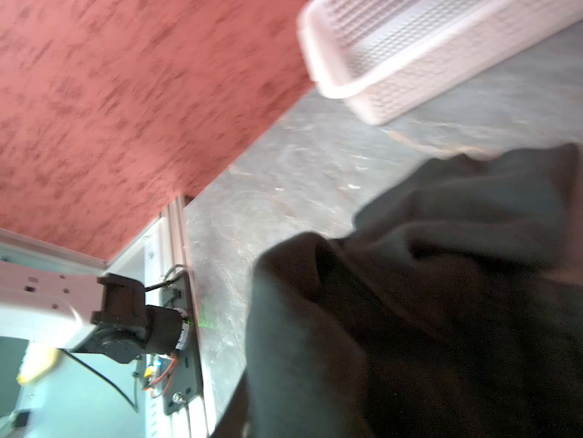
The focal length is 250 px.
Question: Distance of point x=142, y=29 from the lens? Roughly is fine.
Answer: 379 mm

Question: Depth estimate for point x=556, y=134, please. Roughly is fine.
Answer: 249 mm

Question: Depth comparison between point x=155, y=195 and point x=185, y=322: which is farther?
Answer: point x=155, y=195

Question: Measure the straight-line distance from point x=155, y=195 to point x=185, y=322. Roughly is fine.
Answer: 319 mm

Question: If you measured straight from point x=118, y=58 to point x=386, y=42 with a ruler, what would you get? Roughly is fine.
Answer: 456 mm

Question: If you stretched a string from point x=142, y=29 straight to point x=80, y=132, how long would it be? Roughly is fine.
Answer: 208 mm

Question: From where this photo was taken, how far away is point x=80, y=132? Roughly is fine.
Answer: 437 mm

